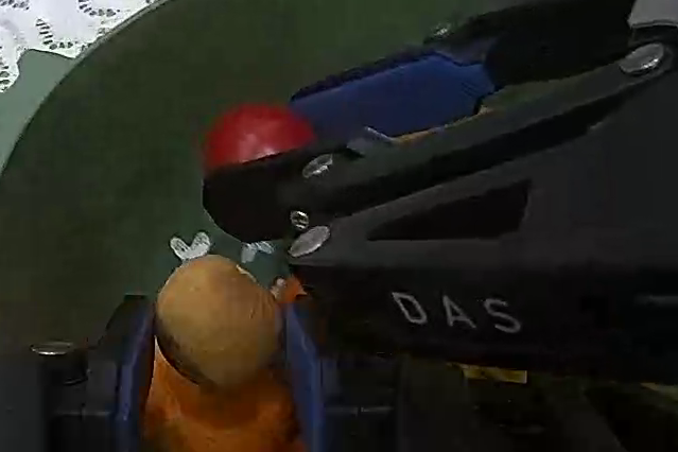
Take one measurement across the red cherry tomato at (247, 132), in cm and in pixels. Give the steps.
Real span ≈ 2.5 cm
Edges: (203, 145), (301, 117)
Apparent span = √((301 - 203)² + (145 - 117)²) = 102 px
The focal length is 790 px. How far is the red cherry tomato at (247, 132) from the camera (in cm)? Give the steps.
Depth = focal length · real span / apparent span = 790 · 2.5 / 102 = 19.4 cm
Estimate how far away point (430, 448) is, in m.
0.077
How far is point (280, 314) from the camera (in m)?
0.155
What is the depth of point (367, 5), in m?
0.218
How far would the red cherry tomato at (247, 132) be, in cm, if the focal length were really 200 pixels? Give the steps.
Depth = focal length · real span / apparent span = 200 · 2.5 / 102 = 4.9 cm
